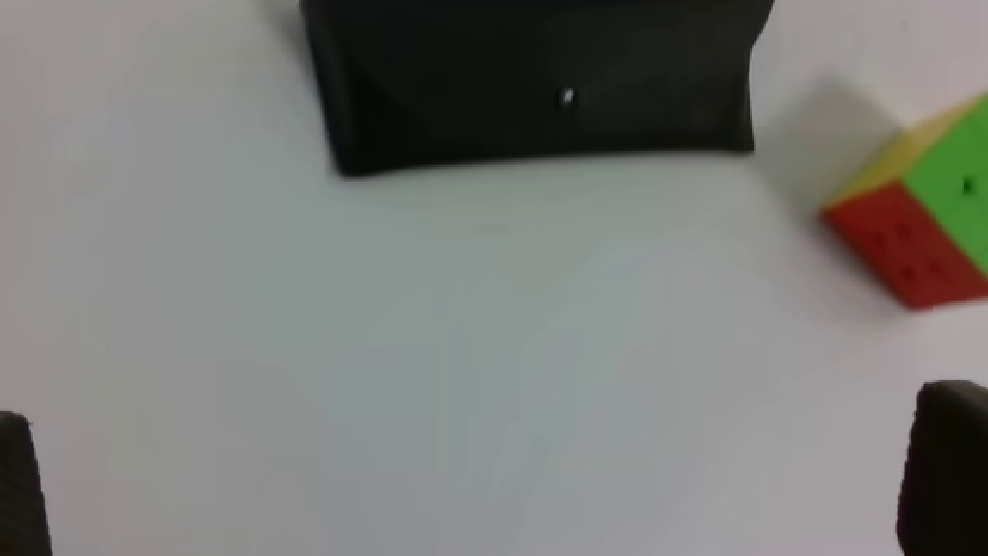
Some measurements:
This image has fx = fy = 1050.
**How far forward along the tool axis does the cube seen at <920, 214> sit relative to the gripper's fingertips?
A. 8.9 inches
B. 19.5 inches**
A.

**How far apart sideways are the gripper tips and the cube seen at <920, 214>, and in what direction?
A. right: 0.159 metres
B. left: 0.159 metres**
A.

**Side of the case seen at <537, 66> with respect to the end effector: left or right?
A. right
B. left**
A.

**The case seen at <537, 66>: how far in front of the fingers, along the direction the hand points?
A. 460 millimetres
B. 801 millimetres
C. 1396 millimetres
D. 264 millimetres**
D.

